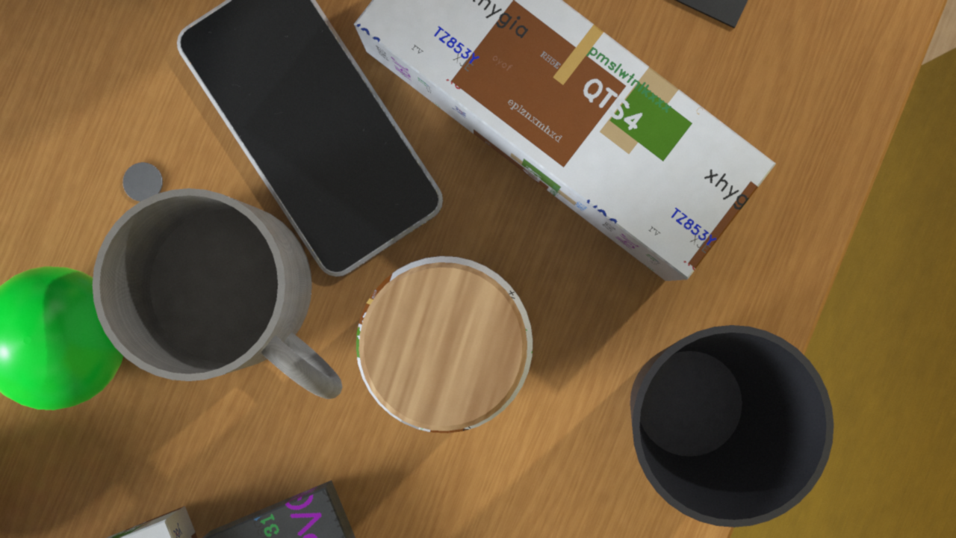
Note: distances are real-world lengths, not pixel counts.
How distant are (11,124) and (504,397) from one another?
30.6cm

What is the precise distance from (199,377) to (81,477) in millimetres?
129

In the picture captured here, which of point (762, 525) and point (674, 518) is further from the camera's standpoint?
point (762, 525)

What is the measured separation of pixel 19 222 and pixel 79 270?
0.124 ft

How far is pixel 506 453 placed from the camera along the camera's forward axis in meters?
0.632

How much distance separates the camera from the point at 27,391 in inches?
22.62

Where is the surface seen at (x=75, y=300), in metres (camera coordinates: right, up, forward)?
(-0.181, -0.014, 0.577)

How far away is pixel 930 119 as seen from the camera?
1.258m

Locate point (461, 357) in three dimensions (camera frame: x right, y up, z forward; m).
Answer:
(-0.006, -0.034, 0.488)

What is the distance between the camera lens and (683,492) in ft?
1.794

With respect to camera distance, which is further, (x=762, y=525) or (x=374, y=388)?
(x=762, y=525)

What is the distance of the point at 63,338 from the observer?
56.9 centimetres

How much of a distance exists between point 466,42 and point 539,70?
1.36 inches

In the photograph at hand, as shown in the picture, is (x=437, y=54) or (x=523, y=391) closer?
(x=437, y=54)

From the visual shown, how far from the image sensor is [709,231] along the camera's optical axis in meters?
0.567

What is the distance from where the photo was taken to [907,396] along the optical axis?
1019 mm

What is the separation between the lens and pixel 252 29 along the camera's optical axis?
0.627 m
